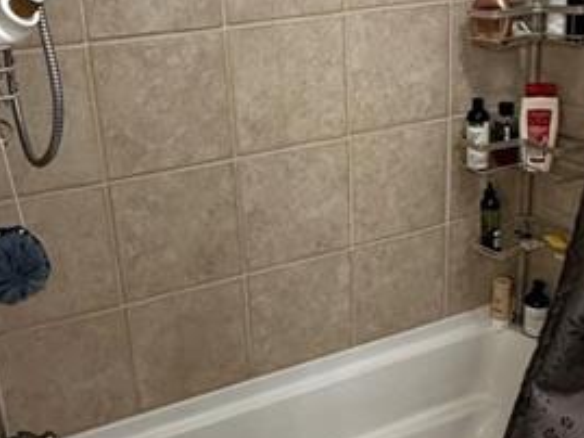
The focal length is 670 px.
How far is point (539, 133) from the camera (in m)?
1.474
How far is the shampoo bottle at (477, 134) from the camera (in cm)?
150.1
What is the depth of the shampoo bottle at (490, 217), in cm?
160.7
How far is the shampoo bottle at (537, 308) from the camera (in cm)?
158.5
